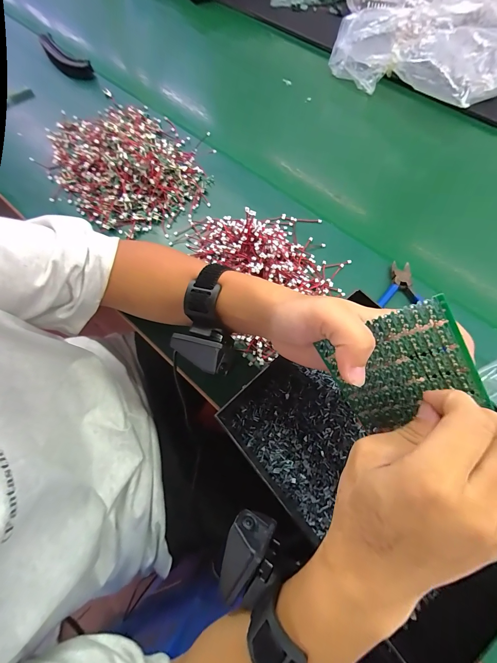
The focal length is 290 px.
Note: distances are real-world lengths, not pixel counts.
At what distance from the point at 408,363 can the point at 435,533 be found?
92mm

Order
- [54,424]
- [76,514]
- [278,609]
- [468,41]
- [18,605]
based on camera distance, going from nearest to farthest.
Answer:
1. [278,609]
2. [18,605]
3. [76,514]
4. [54,424]
5. [468,41]

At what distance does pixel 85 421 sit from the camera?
38.3 cm

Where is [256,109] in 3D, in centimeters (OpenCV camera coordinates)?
(2.1, -59.5, 78.1)

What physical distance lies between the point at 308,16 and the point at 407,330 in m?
0.917

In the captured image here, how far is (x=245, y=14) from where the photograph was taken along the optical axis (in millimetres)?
688

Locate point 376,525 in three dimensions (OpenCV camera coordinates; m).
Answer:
(0.067, 0.101, 0.151)

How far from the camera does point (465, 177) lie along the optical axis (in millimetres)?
589

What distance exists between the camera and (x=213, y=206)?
1.460 ft

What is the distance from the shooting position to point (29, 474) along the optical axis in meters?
0.232

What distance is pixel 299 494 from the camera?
267 mm

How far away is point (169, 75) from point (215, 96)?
0.147m

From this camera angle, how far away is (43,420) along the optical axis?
0.315 meters

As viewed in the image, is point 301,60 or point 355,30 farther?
point 301,60

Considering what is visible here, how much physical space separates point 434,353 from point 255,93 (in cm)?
86.8

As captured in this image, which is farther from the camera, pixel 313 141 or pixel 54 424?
pixel 313 141

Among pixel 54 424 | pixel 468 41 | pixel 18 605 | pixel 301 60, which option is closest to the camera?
pixel 18 605

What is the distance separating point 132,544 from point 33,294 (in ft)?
1.132

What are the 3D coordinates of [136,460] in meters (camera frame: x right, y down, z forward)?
(-0.155, 0.179, 0.404)

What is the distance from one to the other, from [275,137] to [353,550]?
900 millimetres

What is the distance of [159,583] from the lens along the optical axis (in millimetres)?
601

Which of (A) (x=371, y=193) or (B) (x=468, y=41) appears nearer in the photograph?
(B) (x=468, y=41)

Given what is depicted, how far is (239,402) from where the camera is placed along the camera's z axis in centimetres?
30.7
